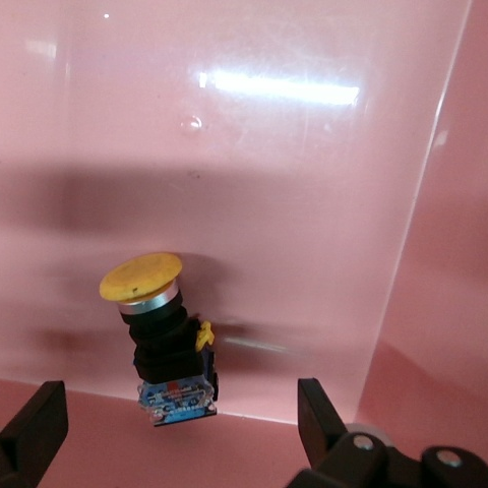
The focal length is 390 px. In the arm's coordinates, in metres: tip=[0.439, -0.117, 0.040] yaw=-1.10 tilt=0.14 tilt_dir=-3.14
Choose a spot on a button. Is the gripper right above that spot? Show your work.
Button: at (154, 329)
Going straight down, the gripper lands at: (187, 366)
Error right in the image ~ -0.014 m
Error up in the image ~ 0.018 m
Image right, in the arm's axes = (cos(yaw), sin(yaw)) = (cos(-1.10), sin(-1.10)) = (0.454, -0.891)
Image up, in the arm's axes = (-sin(yaw), cos(yaw)) = (0.891, 0.454)
Move = error right * image right + error up * image up = -0.014 * (0.454, -0.891) + 0.018 * (0.891, 0.454) = (0.010, 0.021) m
Goal = tip + move = (0.439, -0.117) + (0.010, 0.021) = (0.449, -0.096) m
Length of the move = sqrt(0.010**2 + 0.021**2) = 0.023 m
Lined up (within 0.02 m)? 0.023 >= 0.02, so no
